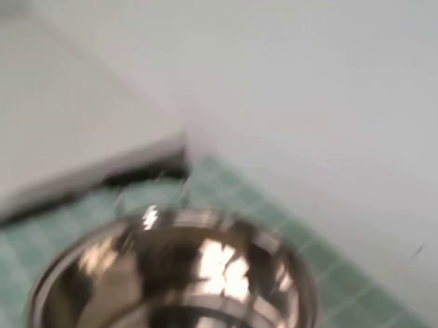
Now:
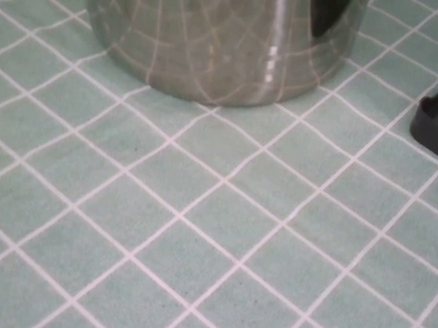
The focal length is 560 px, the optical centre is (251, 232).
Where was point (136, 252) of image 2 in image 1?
out of view
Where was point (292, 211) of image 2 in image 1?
out of view
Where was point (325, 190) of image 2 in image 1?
out of view
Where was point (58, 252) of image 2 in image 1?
out of view
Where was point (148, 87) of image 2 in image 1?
out of view
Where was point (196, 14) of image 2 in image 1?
out of view
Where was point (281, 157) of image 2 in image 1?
out of view
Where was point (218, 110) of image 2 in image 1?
out of view
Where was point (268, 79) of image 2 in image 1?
out of view
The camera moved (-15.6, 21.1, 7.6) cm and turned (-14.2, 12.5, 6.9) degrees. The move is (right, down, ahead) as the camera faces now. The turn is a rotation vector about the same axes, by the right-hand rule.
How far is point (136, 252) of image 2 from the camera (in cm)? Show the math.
Match in image 1: out of view, so can't triangulate
Depth ~ 30.7 cm
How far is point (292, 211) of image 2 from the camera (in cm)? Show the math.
Match in image 1: out of view, so can't triangulate
Depth ~ 33.5 cm
